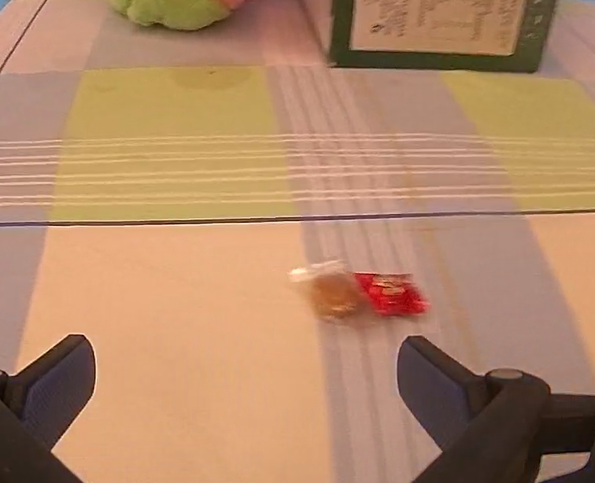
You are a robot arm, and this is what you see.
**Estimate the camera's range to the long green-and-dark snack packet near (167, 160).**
There isn't a long green-and-dark snack packet in this view.

**closest to cam between the point at (485, 412) and the point at (233, 112)?**
the point at (485, 412)

**What's the 3D distance the point at (360, 55) to the point at (308, 236)?**
20.1 centimeters

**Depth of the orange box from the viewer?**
This photo doesn't show any orange box.

